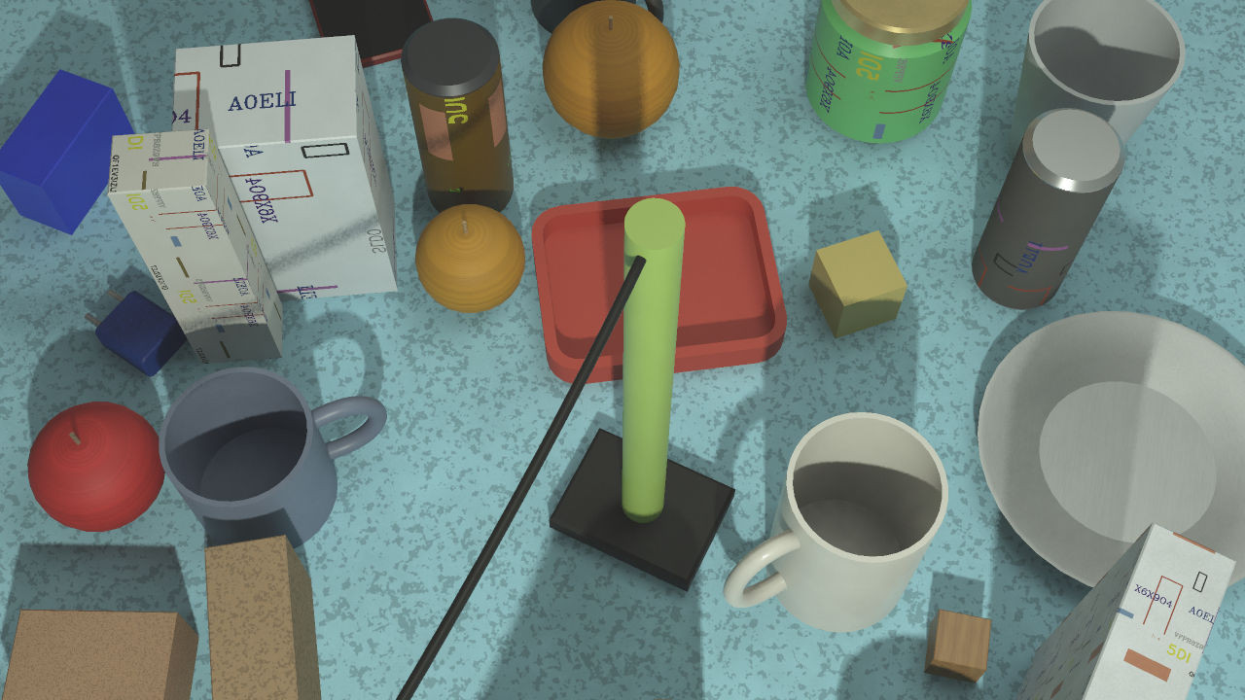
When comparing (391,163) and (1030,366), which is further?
(391,163)

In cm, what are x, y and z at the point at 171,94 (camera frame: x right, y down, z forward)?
(-28.8, -16.3, 94.8)

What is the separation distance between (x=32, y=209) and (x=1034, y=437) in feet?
1.974

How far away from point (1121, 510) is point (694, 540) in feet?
0.777

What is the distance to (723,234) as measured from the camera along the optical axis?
0.898m

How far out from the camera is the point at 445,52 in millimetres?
796

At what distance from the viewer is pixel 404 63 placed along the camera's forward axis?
2.610ft

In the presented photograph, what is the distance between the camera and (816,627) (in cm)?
78.8

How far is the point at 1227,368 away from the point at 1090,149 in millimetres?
169

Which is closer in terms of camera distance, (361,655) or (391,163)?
(361,655)

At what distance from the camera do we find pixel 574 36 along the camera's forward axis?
0.878 m

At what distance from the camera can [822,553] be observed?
27.51 inches

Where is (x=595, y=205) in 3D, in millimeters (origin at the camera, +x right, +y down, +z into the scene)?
(-16, -86, 888)

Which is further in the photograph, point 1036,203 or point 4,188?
point 4,188

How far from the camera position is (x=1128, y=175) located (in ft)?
3.024

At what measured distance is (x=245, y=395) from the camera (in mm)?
798

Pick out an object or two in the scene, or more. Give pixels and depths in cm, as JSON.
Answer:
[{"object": "mug", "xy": [854, 509], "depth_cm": 81.6}, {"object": "box", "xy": [298, 158], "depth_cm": 75.4}]

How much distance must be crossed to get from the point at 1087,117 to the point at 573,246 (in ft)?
0.993
